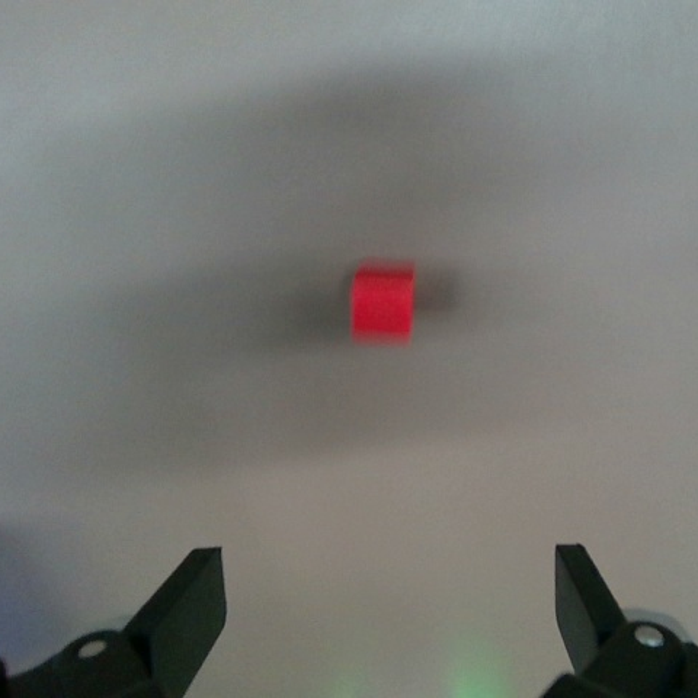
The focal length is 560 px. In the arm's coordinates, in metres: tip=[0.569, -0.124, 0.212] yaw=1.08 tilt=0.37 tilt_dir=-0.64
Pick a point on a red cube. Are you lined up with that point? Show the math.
Red cube: at (383, 301)
Going straight down, the gripper lands at: (426, 286)
Error right in the image ≈ -0.024 m
Error up in the image ≈ 0.004 m
Image right, in the arm's axes = (cos(yaw), sin(yaw)) = (cos(1.08), sin(1.08)) = (0.471, 0.882)
Image up, in the arm's axes = (-sin(yaw), cos(yaw)) = (-0.882, 0.471)
Move = error right × image right + error up × image up = -0.024 × (0.471, 0.882) + 0.004 × (-0.882, 0.471) = (-0.015, -0.019) m
New position = tip + move = (0.569, -0.124) + (-0.015, -0.019) = (0.554, -0.143) m
Distance to move = √((-0.015)² + (-0.019)²) = 0.024 m
Lined up (within 0.02 m)? 0.024 ≥ 0.02, so no
